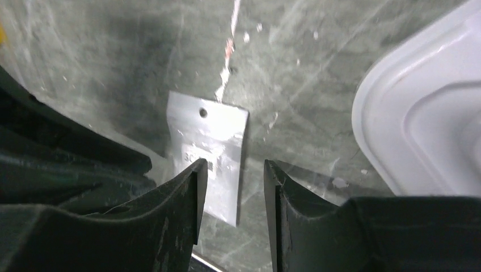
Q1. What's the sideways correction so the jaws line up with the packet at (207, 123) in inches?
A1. Estimate: 0.7 inches left.

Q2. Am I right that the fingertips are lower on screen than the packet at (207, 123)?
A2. Yes.

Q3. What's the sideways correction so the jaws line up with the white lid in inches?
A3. Estimate: 3.0 inches right.

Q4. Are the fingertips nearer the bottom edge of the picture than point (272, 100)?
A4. Yes.

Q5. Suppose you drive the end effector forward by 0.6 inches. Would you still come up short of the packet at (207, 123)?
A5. yes

